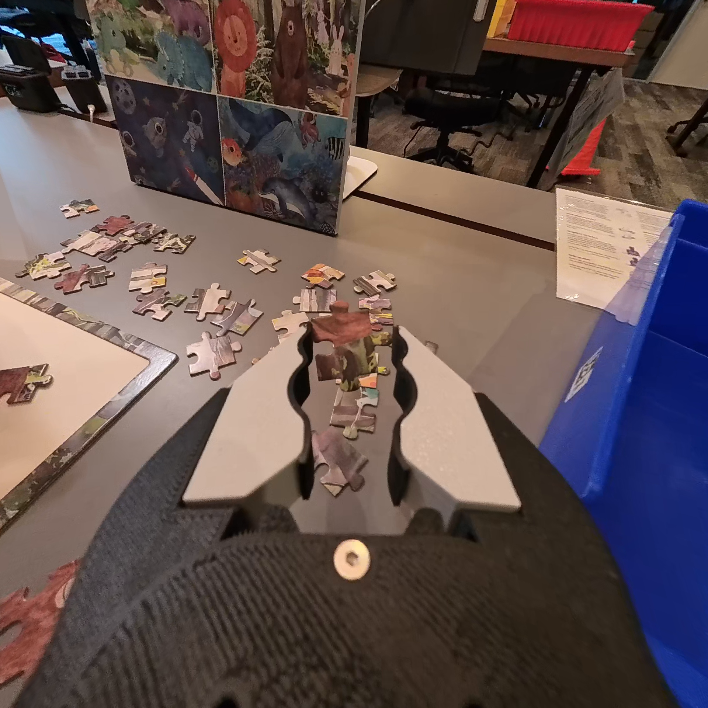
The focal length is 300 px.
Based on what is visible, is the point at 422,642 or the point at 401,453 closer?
the point at 422,642

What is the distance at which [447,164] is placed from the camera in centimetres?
224.0

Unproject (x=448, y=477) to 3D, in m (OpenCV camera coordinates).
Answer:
(0.021, 0.028, 0.067)

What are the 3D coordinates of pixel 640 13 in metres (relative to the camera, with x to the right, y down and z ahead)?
(0.904, -1.073, 0.937)

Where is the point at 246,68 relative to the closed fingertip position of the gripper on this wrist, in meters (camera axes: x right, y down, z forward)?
(-0.107, -0.268, 0.142)

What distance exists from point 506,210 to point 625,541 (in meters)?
0.401

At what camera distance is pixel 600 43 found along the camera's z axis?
101.0cm

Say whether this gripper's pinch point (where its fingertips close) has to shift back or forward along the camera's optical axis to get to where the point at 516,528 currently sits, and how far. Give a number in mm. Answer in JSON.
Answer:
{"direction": "back", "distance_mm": 95}

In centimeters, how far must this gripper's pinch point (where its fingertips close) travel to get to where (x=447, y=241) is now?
26.7

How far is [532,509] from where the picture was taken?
6.1 centimetres

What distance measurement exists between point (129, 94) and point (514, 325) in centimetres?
49.8

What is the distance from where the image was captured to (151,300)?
271 mm

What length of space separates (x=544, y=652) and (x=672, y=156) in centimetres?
435.4

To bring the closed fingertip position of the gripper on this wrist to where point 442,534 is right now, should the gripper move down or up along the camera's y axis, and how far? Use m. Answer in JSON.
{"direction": "down", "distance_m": 0.049}

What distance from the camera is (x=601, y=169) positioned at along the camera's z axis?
2433 mm

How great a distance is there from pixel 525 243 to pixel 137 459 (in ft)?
1.452

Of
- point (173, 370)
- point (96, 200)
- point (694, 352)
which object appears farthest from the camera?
point (96, 200)

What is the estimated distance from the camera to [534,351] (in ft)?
0.852

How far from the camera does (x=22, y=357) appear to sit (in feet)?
0.744

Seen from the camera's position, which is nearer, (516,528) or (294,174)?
(516,528)

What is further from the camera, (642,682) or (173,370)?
(173,370)

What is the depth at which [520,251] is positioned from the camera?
35.5 centimetres

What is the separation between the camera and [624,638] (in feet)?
0.147

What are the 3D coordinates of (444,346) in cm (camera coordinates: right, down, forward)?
(7.9, -0.7, 25.8)

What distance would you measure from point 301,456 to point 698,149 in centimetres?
477.0

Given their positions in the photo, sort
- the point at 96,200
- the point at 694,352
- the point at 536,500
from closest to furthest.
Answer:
the point at 536,500, the point at 694,352, the point at 96,200

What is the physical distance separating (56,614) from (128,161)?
476 millimetres
